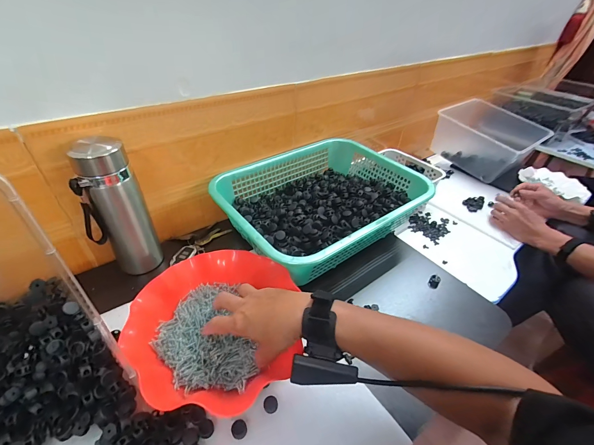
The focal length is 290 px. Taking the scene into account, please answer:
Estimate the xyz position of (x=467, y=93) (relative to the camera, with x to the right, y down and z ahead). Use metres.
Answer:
(0.739, -0.561, 1.245)

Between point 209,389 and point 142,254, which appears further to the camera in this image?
point 142,254

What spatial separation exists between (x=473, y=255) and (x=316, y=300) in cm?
69.5

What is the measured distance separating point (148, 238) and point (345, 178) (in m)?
0.447

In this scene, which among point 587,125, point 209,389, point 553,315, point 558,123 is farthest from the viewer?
point 587,125

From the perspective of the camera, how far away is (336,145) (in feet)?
2.370

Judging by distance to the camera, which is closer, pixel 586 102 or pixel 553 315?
pixel 553 315

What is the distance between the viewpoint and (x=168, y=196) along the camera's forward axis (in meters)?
0.554

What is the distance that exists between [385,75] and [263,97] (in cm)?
38.3

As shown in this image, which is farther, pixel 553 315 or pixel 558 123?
pixel 558 123

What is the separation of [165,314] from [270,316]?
0.612 ft

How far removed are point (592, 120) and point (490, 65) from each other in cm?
97.6

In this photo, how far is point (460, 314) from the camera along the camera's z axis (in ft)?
1.556

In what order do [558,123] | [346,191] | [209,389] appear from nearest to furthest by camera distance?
[209,389], [346,191], [558,123]

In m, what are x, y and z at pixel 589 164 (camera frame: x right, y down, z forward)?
(1.185, -0.237, 1.164)

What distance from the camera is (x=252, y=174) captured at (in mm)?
623

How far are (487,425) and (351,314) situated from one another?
145 millimetres

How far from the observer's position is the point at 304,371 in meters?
0.304

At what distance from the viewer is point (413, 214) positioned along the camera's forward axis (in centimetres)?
88.2

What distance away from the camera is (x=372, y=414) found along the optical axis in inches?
13.49

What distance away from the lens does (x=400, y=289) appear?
0.515 m

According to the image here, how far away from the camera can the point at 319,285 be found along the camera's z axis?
524 millimetres

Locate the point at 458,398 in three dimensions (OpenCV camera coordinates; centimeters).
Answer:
(14.5, 15.8, 25.7)
